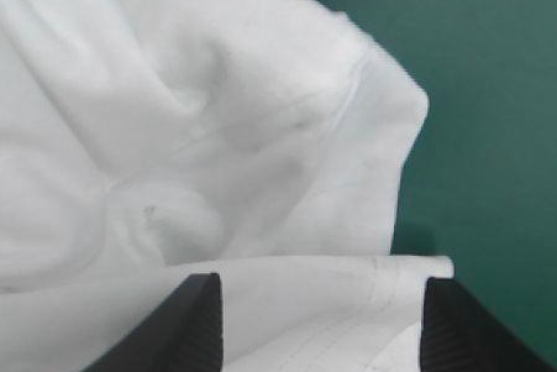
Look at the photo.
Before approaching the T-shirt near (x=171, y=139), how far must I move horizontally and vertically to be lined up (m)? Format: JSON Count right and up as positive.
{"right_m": -0.036, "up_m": 0.027}
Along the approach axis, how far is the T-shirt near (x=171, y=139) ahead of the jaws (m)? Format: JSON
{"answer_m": 0.033}
